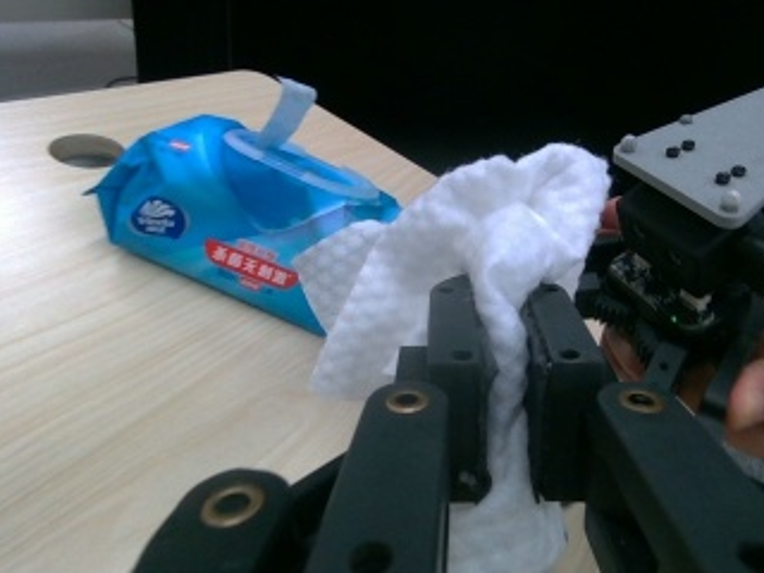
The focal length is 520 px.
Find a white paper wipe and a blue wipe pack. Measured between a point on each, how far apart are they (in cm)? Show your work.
White paper wipe: at (502, 225), depth ≈ 10.2 cm
Blue wipe pack: at (220, 199), depth ≈ 30.6 cm
Difference in the image plane ≈ 14.8 cm
Depth difference = 30.6 − 10.2 = 20.4 cm
Total distance = √(difference in the image plane² + depth difference²) = √(14.8² + 20.4²) = 25.2 cm
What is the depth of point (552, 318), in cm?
8.7
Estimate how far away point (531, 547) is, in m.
0.08
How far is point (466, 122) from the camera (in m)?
0.94
